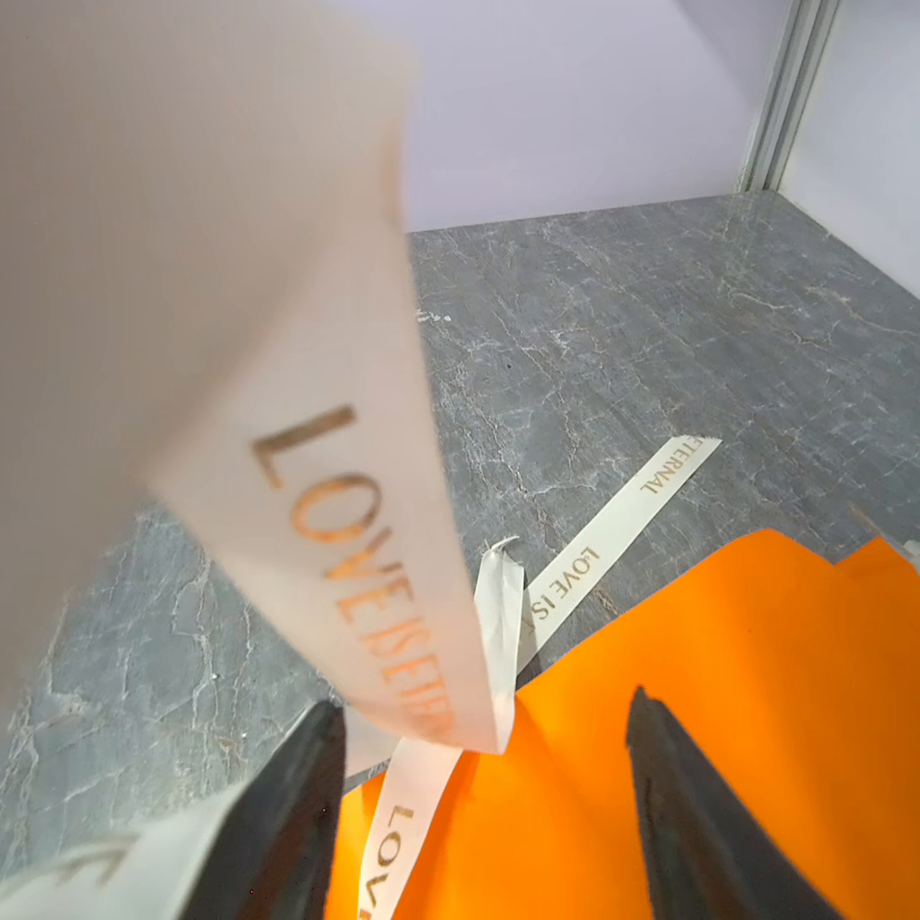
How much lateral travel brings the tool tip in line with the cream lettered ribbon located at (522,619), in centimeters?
2.2cm right
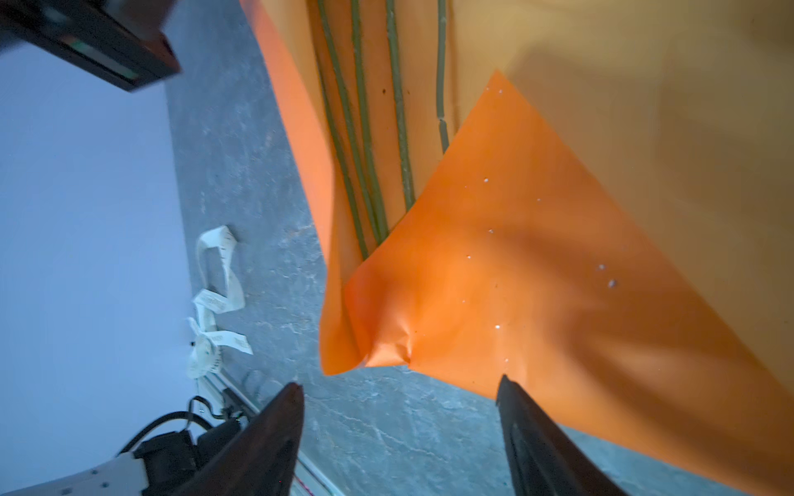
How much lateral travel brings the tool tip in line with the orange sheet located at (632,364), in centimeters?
10.1cm right
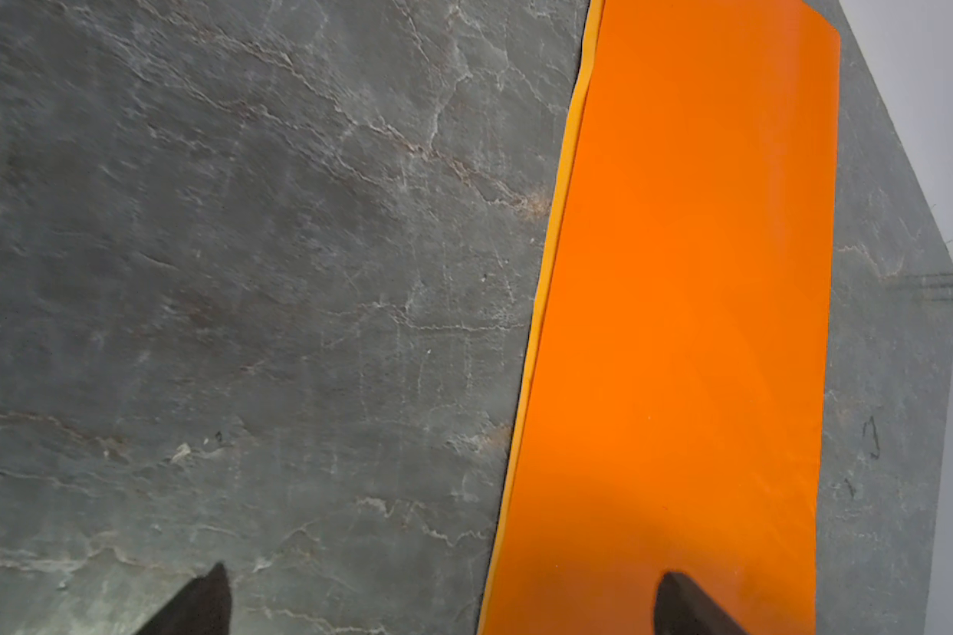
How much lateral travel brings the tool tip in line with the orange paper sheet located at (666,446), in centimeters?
13.8cm right
